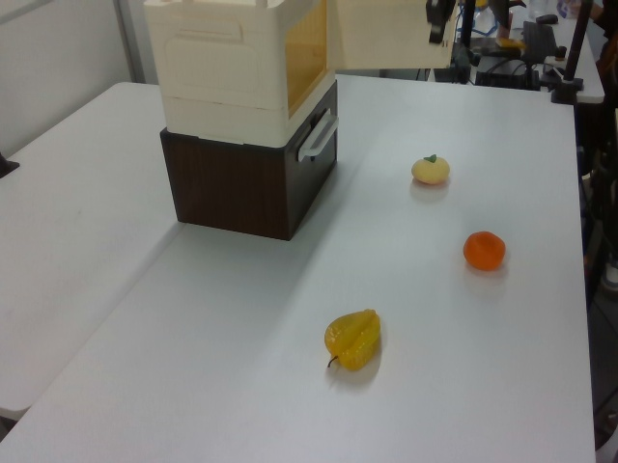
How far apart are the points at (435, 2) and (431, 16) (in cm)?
4.4
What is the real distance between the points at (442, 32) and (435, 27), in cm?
1.7
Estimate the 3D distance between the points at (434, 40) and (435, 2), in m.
0.10
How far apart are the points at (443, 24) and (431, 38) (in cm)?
3.4
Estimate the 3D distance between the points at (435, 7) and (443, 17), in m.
0.06
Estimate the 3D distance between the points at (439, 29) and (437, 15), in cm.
5.0
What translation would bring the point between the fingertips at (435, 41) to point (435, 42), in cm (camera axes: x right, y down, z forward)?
-0.1, 0.4, -0.6
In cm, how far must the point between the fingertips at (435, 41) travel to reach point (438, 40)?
1.2
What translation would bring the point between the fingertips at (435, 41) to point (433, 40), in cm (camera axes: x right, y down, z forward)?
-0.8, 0.2, -1.1
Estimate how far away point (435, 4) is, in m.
0.99
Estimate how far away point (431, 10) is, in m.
1.00
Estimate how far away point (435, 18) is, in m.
1.04
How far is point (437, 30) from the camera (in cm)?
106.2
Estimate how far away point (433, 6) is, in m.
0.99
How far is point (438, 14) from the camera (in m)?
1.01
